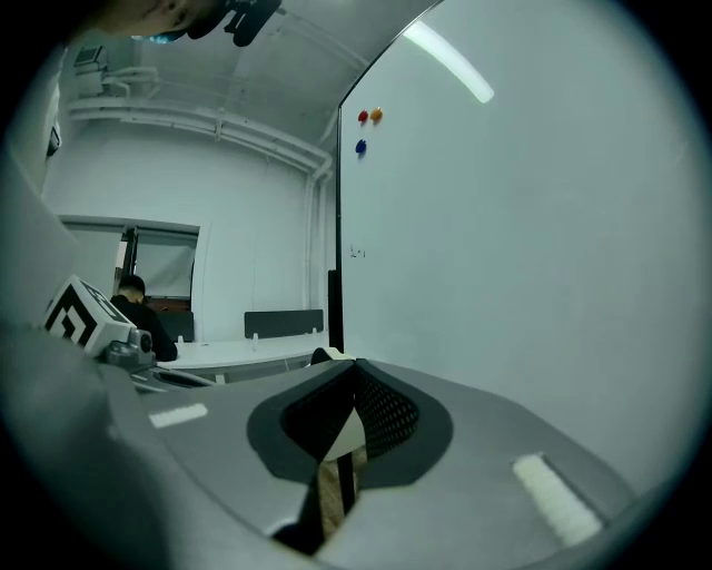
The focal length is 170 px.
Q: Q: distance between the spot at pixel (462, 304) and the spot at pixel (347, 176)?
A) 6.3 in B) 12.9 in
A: B
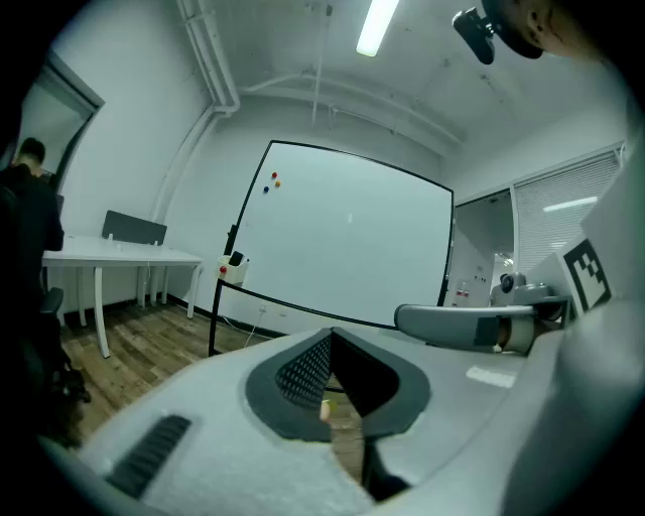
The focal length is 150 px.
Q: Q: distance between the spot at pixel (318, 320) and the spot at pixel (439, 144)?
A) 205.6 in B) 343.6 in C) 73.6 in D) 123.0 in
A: D
